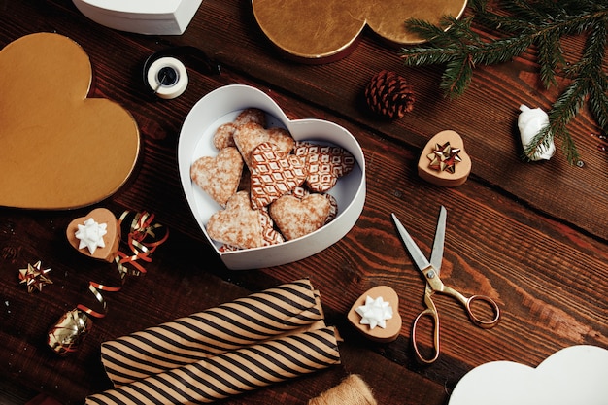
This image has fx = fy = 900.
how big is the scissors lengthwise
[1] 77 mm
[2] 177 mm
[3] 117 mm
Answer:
[2]
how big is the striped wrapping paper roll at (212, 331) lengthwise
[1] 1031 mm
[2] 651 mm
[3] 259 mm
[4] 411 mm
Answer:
[3]
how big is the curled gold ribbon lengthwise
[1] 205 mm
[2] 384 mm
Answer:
[1]
